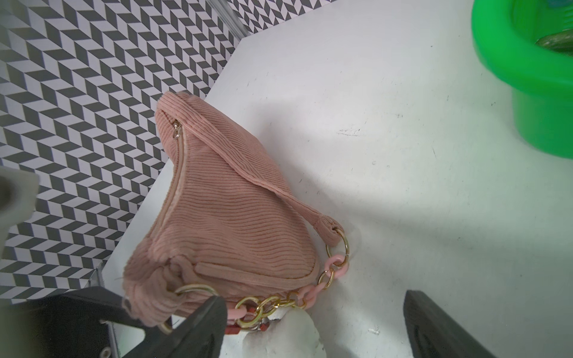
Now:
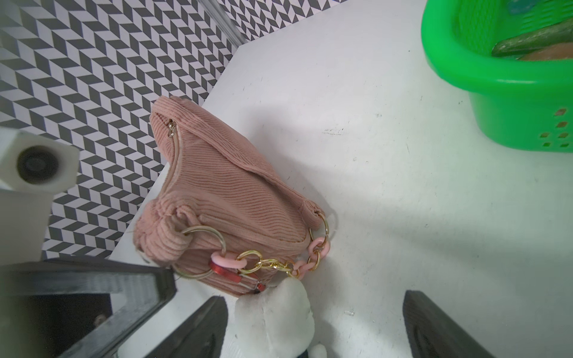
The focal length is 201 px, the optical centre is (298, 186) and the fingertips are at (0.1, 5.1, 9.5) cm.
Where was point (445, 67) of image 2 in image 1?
[501, 63]
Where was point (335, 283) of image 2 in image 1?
[357, 298]
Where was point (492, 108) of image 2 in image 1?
[540, 111]
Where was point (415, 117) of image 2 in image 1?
[441, 118]
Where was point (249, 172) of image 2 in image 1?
[257, 187]
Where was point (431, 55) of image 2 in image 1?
[484, 49]
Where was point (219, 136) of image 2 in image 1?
[227, 143]
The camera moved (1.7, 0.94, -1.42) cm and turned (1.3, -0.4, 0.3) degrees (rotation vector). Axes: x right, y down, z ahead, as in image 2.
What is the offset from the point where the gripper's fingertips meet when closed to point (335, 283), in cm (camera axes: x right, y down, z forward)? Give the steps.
In image 1: (357, 298)
Lens distortion: small
With the camera's turn undone = (357, 298) rotated by (-1.3, 0.4, -0.3) degrees = (360, 304)
Disparity in x = 360 − 335 = 25 px
Pixels from centre = 360 − 298 = 62 px
Depth = (focal length × move right − pixels from centre × move ahead) / disparity = (201 × 1.7 − 62 × (-1.42)) / 25 = (341.7 − (-88.04)) / 25 = 429.74 / 25 = 17.2 cm
Right of the camera ≈ 3.2 cm
Down from the camera ≈ 7.8 cm
Offset = (right, down, depth) − fingertips = (3.2, 7.8, 17.2) − (0.1, 5.1, 9.5) = (3.1, 2.7, 7.7) cm
Between the fingers? no
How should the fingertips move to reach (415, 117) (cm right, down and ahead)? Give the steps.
In image 1: (441, 118)
Lens distortion: small
With the camera's turn undone = (441, 118) rotated by (-1.3, 0.4, -0.3) degrees = (442, 122)
Disparity in x = 442 − 415 = 27 px
Pixels from centre = 442 − 298 = 144 px
Depth = (focal length × move right − pixels from centre × move ahead) / disparity = (201 × 1.7 − 144 × (-1.42)) / 27 = (341.7 − (-204.48)) / 27 = 546.18 / 27 = 20.2 cm
Right of the camera ≈ 11.7 cm
Down from the camera ≈ -6.5 cm
Offset = (right, down, depth) − fingertips = (11.7, -6.5, 20.2) − (0.1, 5.1, 9.5) = (11.6, -11.6, 10.7) cm
Between the fingers? no
